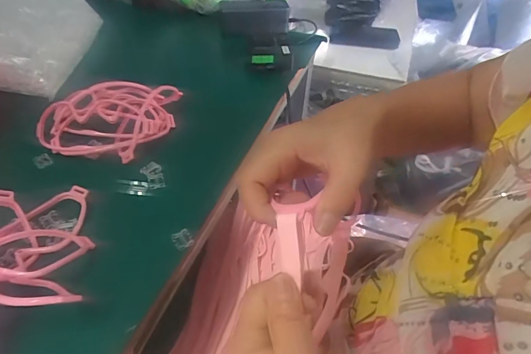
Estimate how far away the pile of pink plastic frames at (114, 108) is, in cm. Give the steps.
Edges: (41, 114), (175, 127)
Real size: about 16.3 cm
Size in the image = sqrt((175 - 41)^2 + (127 - 114)^2) = 135 px
Focal length: about 370 px
Depth = focal length * real size / size in the image = 370 * 16.3 / 135 = 44.7 cm
